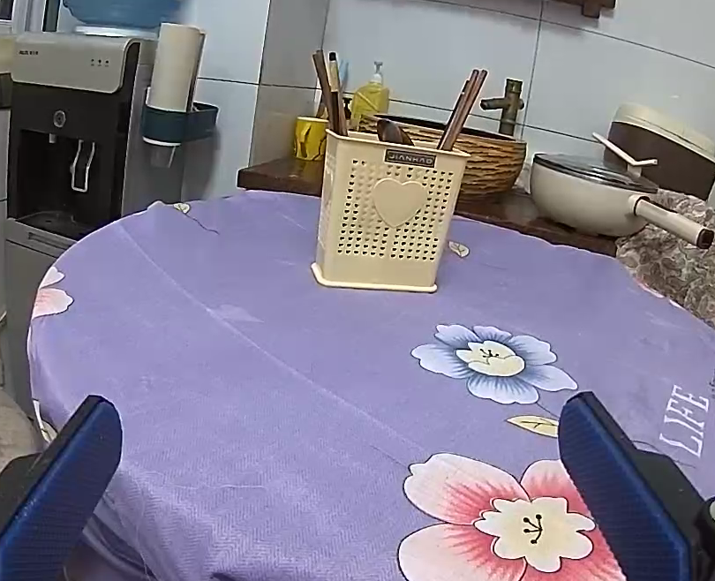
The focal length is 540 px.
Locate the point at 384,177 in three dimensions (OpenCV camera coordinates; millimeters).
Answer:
(27, -112, 531)

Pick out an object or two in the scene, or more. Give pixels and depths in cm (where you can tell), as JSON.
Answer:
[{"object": "water dispenser", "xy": [82, 146]}, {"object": "purple flowered cloth", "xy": [304, 375], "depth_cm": 39.2}, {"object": "cream perforated utensil holder", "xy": [386, 217], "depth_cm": 55.1}]

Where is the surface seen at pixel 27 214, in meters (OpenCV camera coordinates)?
(-0.738, -0.157, 1.048)

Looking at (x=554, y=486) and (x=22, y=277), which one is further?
(x=22, y=277)

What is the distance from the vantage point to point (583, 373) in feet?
1.47

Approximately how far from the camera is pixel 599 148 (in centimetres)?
136.6

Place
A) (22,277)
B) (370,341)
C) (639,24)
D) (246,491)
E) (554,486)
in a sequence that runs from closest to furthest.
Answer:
(246,491) < (554,486) < (370,341) < (22,277) < (639,24)

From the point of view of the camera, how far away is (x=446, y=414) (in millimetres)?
373

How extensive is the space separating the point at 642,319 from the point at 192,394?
1.626 ft

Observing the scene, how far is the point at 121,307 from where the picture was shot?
0.44 metres

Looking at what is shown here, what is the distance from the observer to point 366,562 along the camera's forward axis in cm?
23.7

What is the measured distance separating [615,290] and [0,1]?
1330 mm

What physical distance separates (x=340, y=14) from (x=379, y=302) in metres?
1.17

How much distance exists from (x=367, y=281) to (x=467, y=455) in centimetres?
28.0

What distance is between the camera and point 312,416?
0.35 m

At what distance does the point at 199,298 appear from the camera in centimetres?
48.2

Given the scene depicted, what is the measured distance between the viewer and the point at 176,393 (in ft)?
1.11

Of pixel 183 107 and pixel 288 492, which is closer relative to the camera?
pixel 288 492
